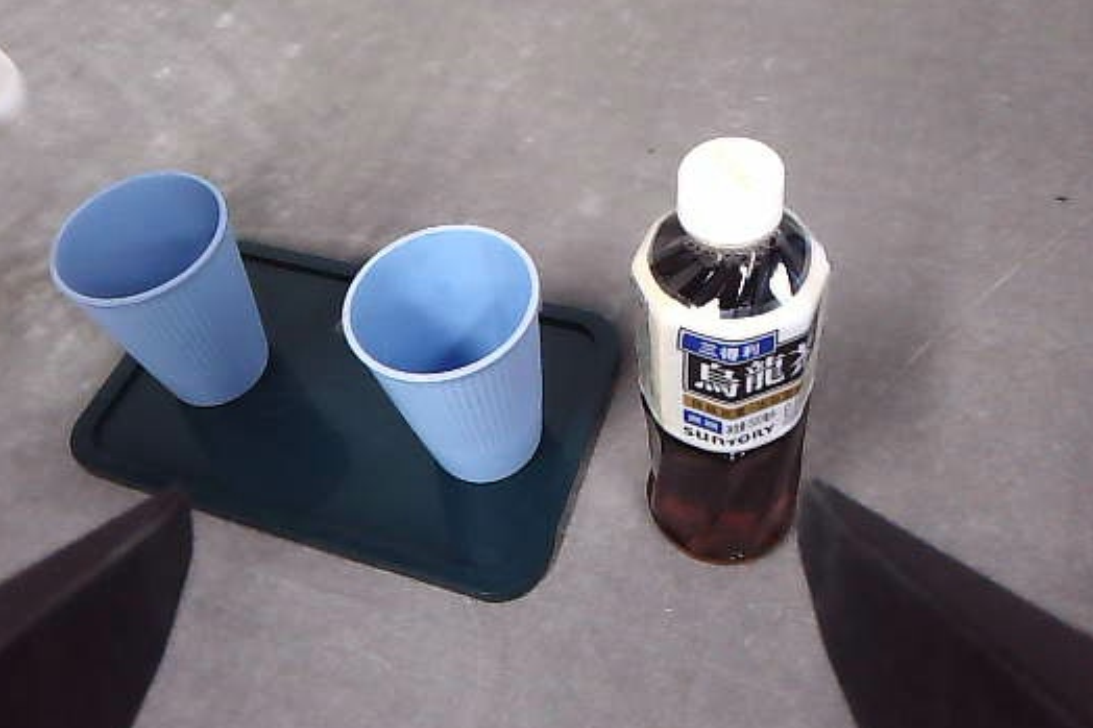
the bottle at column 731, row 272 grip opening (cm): 6
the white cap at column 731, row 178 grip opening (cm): 3
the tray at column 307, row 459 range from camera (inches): 18
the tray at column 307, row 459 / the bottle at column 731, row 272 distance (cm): 26
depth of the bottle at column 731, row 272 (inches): 11
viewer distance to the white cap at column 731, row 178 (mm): 272
